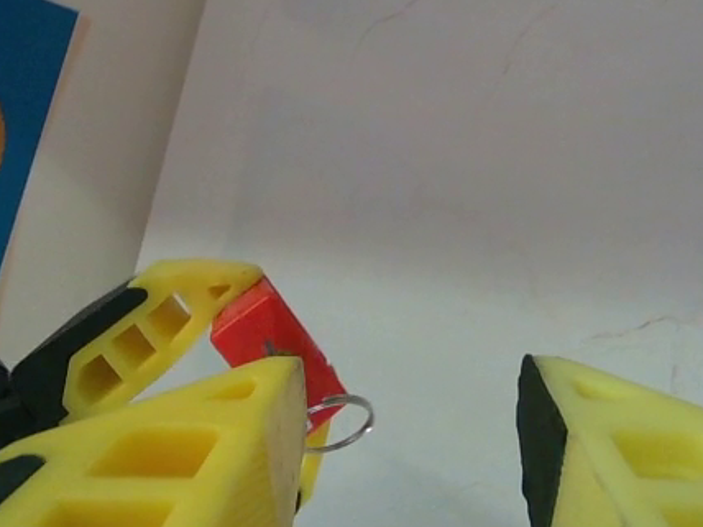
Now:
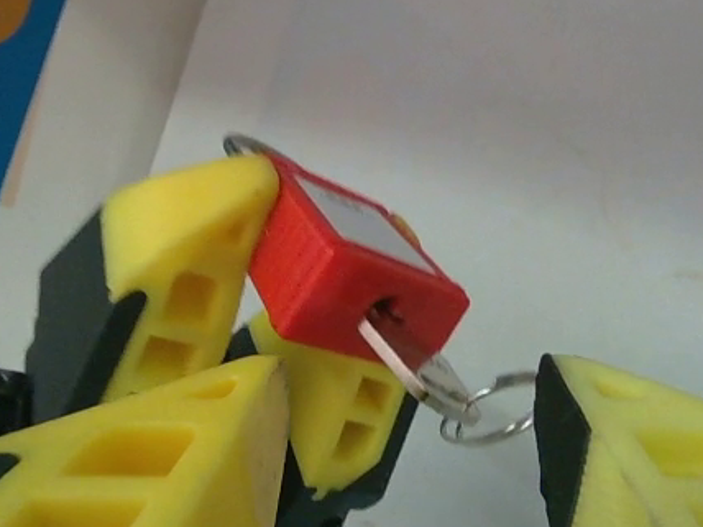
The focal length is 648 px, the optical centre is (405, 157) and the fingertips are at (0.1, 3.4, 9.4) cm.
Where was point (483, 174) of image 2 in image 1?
[431, 272]
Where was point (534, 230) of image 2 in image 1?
[477, 315]
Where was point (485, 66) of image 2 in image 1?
[422, 176]
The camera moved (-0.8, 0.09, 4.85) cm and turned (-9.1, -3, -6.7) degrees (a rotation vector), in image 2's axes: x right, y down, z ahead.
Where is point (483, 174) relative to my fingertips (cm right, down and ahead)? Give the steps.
Match in image 1: (431, 272)
Lens distortion: small
Corrected for the turn = (431, 272) rotated by (9.1, 3, 6.7) degrees = (457, 172)
Shift in x = 457 − 483 = -26 px
Pixels from centre = 457 − 405 = 52 px
Depth = (focal length × move right − pixels from centre × move ahead) / shift = (648 × (-0.8) − 52 × 4.85) / (-26) = (-518.4 − 252.2) / (-26) = -770.6 / (-26) = 29.6 cm
Right of the camera = (x − centre x) × depth / focal length = (483 − 405) × 29.6 / 648 = 3.6 cm
Down from the camera = (y − centre y) × depth / focal length = (174 − 157) × 29.6 / 648 = 0.8 cm
Offset = (right, down, depth) − fingertips = (3.6, 0.8, 29.6) − (0.1, 3.4, 9.4) = (3.5, -2.6, 20.2) cm
Would the fingertips close on that exact spot? no
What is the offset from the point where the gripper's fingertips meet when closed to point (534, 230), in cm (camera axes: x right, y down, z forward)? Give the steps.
Match in image 1: (477, 315)
Lens distortion: small
Corrected for the turn = (477, 315) rotated by (9.1, 3, 6.7) degrees = (497, 219)
Shift in x = 497 − 534 = -37 px
Pixels from centre = 497 − 405 = 92 px
Depth = (focal length × move right − pixels from centre × move ahead) / shift = (648 × (-0.8) − 92 × 4.85) / (-37) = (-518.4 − 446.2) / (-37) = -964.6 / (-37) = 26.1 cm
Right of the camera = (x − centre x) × depth / focal length = (534 − 405) × 26.1 / 648 = 5.2 cm
Down from the camera = (y − centre y) × depth / focal length = (230 − 157) × 26.1 / 648 = 2.9 cm
Offset = (right, down, depth) − fingertips = (5.2, 2.9, 26.1) − (0.1, 3.4, 9.4) = (5.1, -0.5, 16.7) cm
Would the fingertips close on that exact spot? no
